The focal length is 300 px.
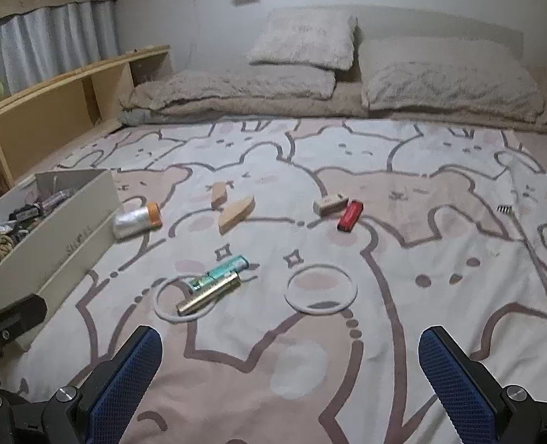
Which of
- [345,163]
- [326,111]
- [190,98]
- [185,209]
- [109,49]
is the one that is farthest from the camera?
[109,49]

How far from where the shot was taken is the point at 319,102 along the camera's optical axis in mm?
915

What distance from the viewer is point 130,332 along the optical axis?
0.302m

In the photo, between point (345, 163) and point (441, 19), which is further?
point (441, 19)

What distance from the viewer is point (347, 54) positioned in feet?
3.156

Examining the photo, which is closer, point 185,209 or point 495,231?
point 495,231

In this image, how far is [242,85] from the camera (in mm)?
974

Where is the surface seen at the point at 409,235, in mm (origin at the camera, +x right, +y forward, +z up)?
(187, 390, -17)

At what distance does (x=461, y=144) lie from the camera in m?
0.644

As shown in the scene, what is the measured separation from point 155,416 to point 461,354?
0.255 m

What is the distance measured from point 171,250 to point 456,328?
386 millimetres

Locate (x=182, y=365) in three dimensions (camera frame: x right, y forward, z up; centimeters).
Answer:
(-9.0, 26.0, -13.7)

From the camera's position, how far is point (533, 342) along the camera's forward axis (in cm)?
20.4

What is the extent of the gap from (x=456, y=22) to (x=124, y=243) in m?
1.452

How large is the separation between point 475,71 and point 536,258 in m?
0.791

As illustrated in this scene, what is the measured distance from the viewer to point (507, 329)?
0.226m

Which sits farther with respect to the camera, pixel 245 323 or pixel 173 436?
pixel 245 323

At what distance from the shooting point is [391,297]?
0.994 ft

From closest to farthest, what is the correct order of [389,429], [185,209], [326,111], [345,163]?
[389,429] → [185,209] → [345,163] → [326,111]

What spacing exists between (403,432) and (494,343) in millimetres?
130

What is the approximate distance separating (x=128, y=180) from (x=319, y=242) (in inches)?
21.16

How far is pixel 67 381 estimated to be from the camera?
24.7cm

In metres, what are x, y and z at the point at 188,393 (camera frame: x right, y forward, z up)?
(-0.079, 0.235, -0.152)
